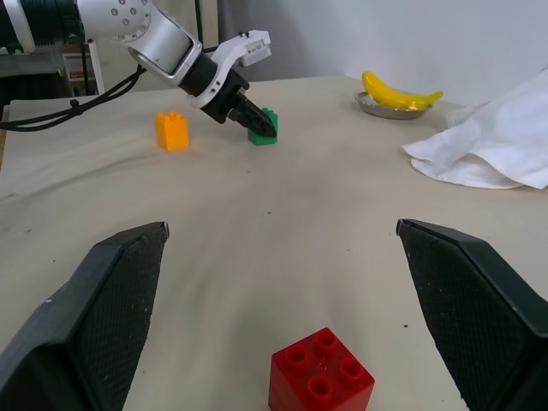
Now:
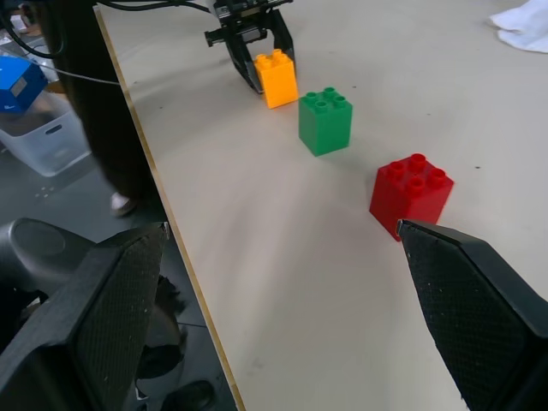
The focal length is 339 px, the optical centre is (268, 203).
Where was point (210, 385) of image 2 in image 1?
out of view
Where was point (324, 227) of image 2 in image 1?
out of view
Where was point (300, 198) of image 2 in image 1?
[176, 384]
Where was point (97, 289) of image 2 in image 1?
on the gripper
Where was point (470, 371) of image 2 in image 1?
on the gripper
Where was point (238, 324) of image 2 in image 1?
out of view
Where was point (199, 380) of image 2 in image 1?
out of view
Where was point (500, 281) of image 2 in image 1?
on the gripper
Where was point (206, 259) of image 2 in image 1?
out of view
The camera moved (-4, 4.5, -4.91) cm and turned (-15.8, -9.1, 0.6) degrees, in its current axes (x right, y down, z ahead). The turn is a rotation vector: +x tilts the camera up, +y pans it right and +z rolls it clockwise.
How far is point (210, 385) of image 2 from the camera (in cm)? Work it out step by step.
Match in image 1: out of view, so can't triangulate
Depth by eye ≈ 82.1 cm
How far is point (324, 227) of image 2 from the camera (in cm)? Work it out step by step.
Match in image 1: out of view, so can't triangulate
Depth by eye ≈ 22.1 cm
